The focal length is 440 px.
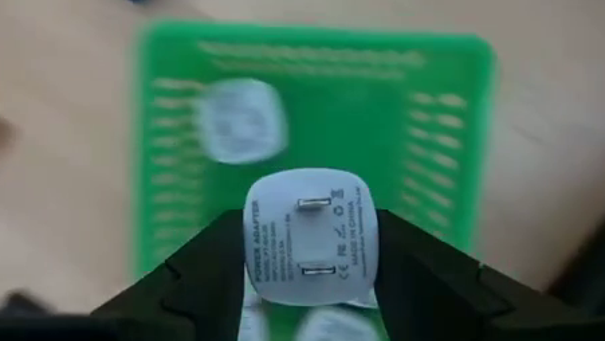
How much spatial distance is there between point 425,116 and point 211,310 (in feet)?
0.506

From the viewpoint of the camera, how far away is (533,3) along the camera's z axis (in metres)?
0.191

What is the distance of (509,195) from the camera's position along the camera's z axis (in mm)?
207

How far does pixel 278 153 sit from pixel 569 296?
0.472ft

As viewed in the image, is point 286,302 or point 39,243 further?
point 39,243

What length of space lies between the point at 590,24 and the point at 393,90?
0.088 m

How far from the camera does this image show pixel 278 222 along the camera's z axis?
9.4 centimetres

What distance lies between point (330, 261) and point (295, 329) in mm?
108

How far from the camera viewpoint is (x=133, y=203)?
0.670ft

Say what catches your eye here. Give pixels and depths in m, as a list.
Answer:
- white power adapter [309, 238]: 0.093 m
- tray [423, 85]: 0.193 m

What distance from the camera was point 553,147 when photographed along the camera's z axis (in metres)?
0.203

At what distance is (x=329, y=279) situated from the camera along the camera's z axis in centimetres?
9.3

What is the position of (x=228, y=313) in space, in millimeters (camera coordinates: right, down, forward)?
(-14, 27, 81)

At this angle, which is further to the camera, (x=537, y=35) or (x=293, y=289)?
(x=537, y=35)

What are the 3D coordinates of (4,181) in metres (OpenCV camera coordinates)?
(-0.147, 0.006, 0.201)

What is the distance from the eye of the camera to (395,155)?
20.0cm

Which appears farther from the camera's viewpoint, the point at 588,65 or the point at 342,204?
the point at 588,65

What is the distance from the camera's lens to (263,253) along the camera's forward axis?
0.093m
